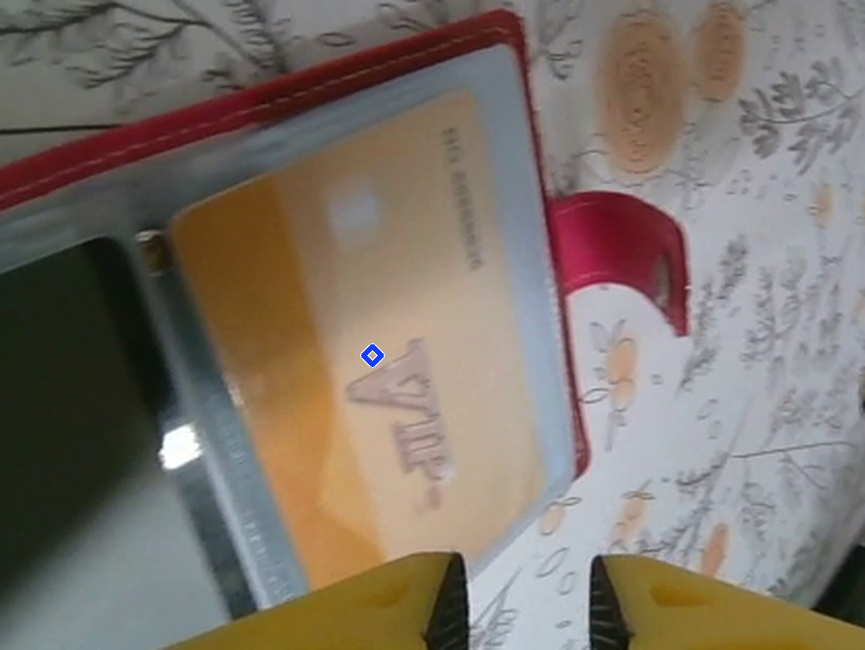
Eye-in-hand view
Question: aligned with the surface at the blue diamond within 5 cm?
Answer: yes

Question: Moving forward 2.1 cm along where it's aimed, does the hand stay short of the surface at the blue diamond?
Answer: yes

